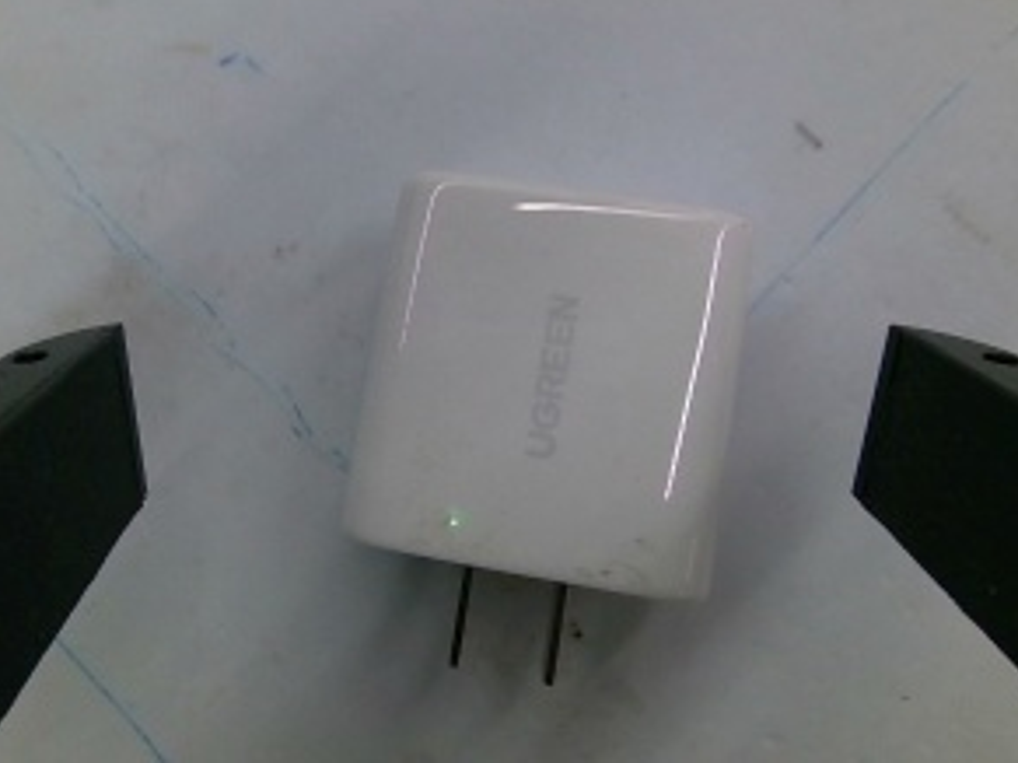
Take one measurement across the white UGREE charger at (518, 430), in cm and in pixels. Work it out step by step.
Real span ≈ 4.5 cm
Edge pixels: (362, 410), (723, 457)
Span in pixels = √((723 − 362)² + (457 − 410)²) = 364 px
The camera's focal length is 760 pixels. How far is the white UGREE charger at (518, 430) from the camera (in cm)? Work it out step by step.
Distance = focal length × real span ÷ span in pixels = 760 × 4.5 ÷ 364 = 9.4 cm
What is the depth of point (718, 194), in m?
0.12
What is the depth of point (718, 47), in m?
0.12
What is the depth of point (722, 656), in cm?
11.4
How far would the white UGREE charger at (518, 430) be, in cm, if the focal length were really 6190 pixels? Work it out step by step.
Distance = focal length × real span ÷ span in pixels = 6190 × 4.5 ÷ 364 = 76.5 cm
